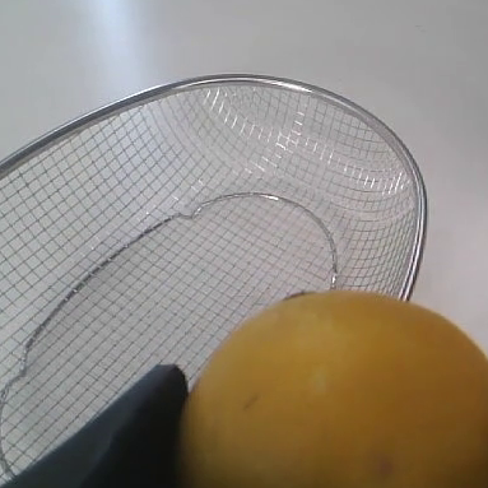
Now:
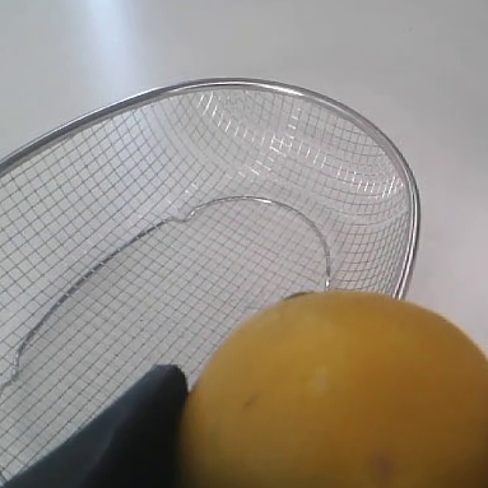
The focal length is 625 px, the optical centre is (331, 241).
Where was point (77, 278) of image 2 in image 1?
[84, 274]
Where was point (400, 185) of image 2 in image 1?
[407, 182]
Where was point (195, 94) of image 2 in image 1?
[201, 91]
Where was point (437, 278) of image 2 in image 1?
[444, 275]
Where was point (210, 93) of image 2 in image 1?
[217, 89]
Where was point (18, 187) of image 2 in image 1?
[26, 184]
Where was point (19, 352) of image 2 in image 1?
[27, 347]
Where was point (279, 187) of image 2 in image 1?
[286, 184]
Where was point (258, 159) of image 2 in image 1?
[264, 156]
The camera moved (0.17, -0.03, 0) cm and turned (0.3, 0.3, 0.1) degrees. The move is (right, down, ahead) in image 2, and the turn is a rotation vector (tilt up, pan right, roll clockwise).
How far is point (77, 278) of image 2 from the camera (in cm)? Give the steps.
In image 1: (84, 274)
Lens distortion: small
Without the rotation = (84, 274) rotated by (-0.3, -0.3, -0.1) degrees = (80, 278)
Shift in x = 80 − 77 = 3 px, too small to triangulate
Depth ≈ 35.7 cm
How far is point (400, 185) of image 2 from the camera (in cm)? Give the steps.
In image 1: (407, 182)
Lens distortion: small
Without the rotation = (407, 182) rotated by (-0.3, -0.3, -0.1) degrees = (404, 185)
Shift in x = 404 − 400 = 4 px, too small to triangulate
Depth ≈ 35.0 cm
